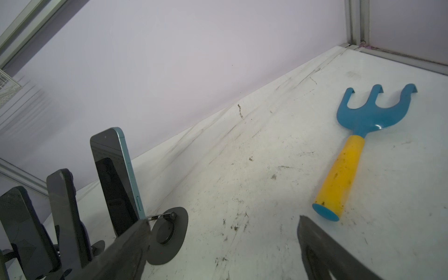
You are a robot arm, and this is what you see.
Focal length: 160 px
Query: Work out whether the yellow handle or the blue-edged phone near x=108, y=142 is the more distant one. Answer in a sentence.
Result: The blue-edged phone is more distant.
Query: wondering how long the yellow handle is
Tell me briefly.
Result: 103mm, roughly.
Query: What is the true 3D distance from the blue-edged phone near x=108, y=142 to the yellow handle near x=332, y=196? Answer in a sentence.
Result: The distance is about 270mm.
